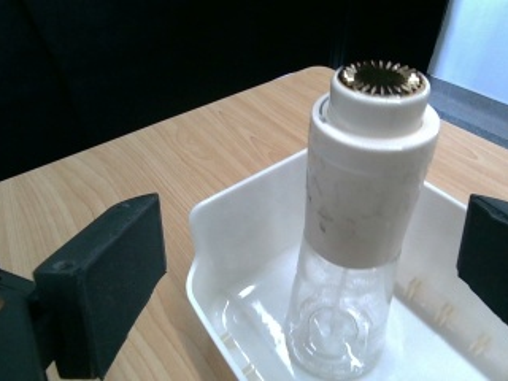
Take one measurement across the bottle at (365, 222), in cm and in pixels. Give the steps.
True span ≈ 4.0 cm
Opposite edges: (306, 207), (404, 232)
Apparent span = √((404 - 306)² + (232 - 207)²) = 101 px
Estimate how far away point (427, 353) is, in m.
0.218
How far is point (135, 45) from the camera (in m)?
1.034
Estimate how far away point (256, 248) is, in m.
0.247
